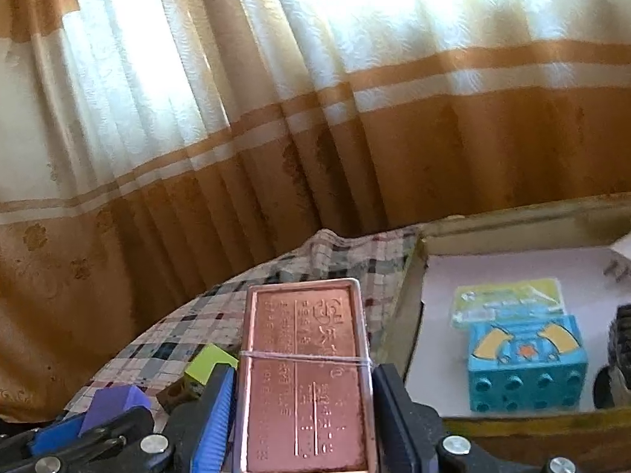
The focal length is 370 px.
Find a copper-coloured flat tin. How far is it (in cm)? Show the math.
Pixel: (305, 375)
Edge pixels: (237, 392), (371, 381)
Apparent size = √((371 - 237)² + (392 - 381)²) = 134 px
Actual size ≈ 4.1 cm
Depth = focal length × actual size / apparent size = 370 × 4.1 / 134 = 11.3 cm
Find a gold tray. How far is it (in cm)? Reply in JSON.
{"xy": [528, 429], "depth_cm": 11.6}
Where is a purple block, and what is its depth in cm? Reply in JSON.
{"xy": [114, 402], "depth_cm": 18.8}
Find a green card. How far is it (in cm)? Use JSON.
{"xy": [509, 299], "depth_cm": 20.3}
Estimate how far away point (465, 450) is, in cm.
7.1
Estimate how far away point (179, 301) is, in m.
1.27
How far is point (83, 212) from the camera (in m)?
1.09
